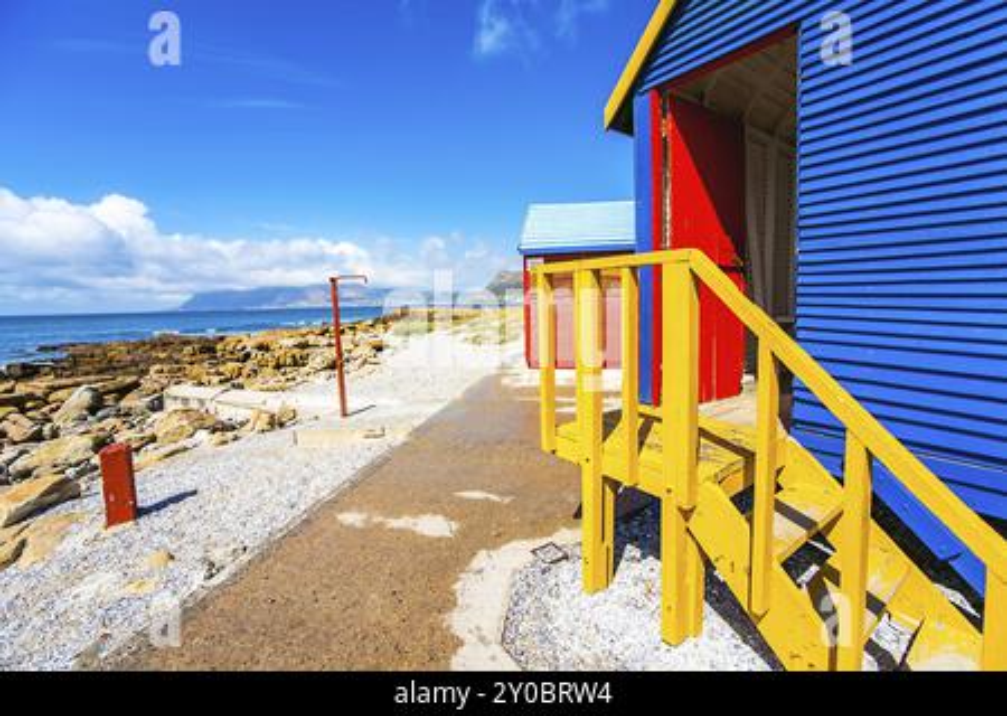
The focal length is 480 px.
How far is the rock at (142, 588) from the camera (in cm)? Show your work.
Edge pixels: (124, 587), (155, 586)
Actual span: about 21.9 cm
Apparent span = sqrt((155 - 124)^2 + (587 - 586)^2) = 31 px
Distance = focal length * actual span / apparent span = 480 * 21.9 / 31 = 339.1 cm
